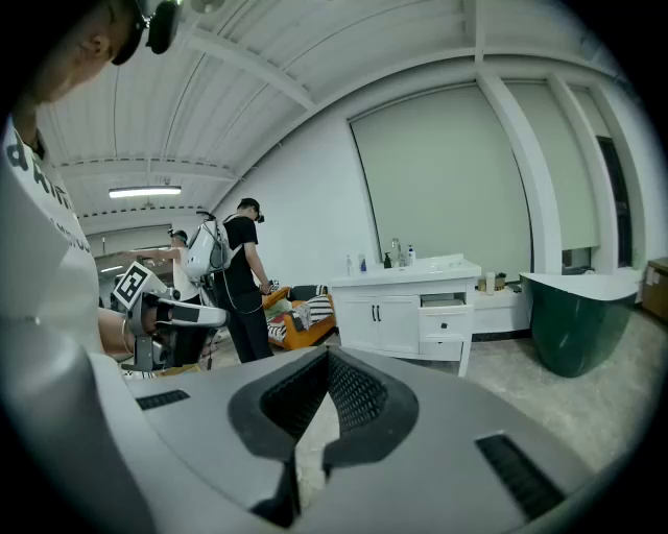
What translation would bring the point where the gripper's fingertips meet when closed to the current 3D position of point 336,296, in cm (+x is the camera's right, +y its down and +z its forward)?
(5.5, 17.6, 113.1)

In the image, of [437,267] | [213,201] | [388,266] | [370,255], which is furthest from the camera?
[213,201]

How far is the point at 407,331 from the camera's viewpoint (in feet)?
3.220

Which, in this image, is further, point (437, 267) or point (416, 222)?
point (416, 222)

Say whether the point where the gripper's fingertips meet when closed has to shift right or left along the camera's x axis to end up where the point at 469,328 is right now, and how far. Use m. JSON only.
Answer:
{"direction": "right", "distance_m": 0.737}

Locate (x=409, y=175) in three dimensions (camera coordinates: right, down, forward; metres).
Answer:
(0.777, -0.908, 1.321)

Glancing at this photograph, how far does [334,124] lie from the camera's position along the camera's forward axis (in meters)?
1.423

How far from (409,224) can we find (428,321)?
1017mm

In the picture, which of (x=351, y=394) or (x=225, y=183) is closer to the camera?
(x=351, y=394)

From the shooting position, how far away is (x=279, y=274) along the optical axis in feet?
7.534

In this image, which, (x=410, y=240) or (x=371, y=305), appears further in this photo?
(x=410, y=240)

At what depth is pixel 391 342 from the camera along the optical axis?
1056mm

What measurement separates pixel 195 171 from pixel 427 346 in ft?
11.719

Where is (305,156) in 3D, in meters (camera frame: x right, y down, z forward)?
(-0.312, -1.379, 1.703)

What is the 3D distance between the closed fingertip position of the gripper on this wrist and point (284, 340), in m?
1.475

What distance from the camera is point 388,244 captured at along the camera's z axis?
1.579 m

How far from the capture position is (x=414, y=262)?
123.6 cm

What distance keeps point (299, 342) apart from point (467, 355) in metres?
1.327

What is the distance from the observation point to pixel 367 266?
153.4cm

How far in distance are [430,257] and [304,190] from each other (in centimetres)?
159.6

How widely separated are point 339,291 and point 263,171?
88.84 inches

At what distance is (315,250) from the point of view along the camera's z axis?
1.855 meters

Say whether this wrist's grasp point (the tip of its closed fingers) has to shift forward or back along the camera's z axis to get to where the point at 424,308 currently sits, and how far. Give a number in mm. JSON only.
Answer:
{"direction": "forward", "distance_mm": 651}

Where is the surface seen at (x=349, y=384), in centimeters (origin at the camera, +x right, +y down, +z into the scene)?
(1.0, 6.5, 7.6)

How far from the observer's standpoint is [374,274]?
1.144 m

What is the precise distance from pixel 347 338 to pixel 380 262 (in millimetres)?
857

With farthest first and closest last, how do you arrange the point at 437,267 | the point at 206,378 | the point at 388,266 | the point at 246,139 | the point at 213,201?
1. the point at 213,201
2. the point at 246,139
3. the point at 388,266
4. the point at 437,267
5. the point at 206,378
